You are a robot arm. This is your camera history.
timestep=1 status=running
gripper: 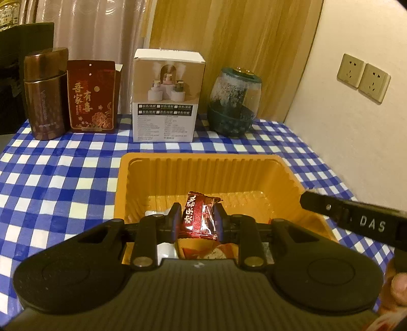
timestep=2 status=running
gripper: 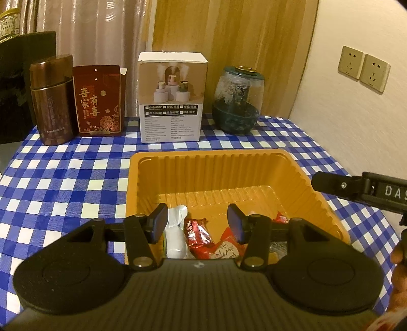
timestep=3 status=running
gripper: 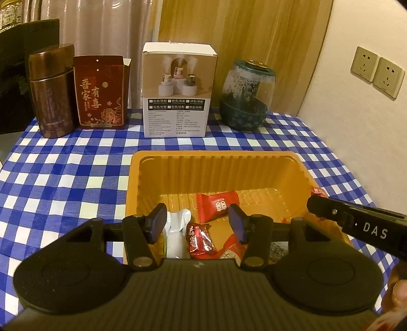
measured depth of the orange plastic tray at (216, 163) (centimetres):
28.0
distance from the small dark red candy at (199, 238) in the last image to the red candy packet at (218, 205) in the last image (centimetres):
5.4
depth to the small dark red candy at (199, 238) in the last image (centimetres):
22.5
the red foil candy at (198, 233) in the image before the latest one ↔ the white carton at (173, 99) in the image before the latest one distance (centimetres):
25.5
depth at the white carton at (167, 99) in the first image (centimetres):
35.1
